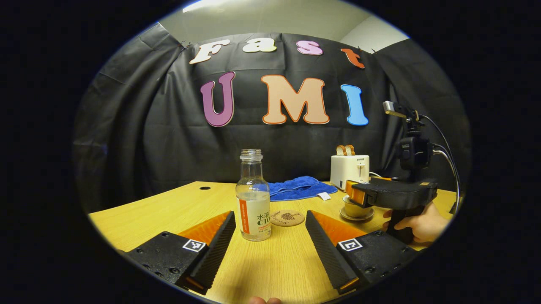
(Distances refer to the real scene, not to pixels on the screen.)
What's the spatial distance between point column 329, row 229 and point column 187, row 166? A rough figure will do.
726 mm
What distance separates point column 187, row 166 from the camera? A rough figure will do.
625 mm
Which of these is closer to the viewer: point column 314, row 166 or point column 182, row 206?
point column 182, row 206
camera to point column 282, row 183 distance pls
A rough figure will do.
591 mm
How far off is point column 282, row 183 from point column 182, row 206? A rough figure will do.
423 mm
